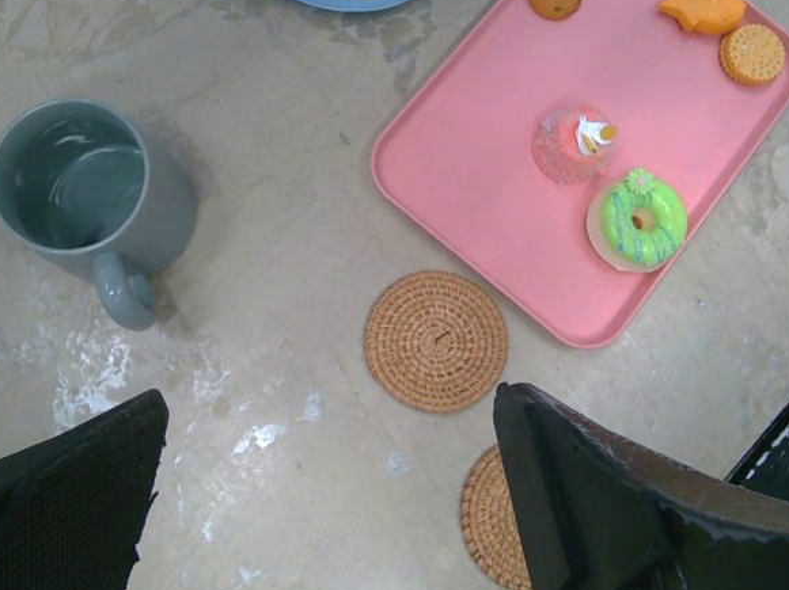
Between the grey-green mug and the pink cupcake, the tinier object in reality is the pink cupcake.
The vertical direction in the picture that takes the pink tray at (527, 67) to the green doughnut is down.
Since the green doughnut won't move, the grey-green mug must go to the right in the image to meet it.
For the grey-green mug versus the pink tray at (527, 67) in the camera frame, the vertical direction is down.
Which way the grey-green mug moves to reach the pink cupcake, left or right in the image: right.
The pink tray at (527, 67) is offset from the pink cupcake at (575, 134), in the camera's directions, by 24mm left, 61mm up and 34mm forward.
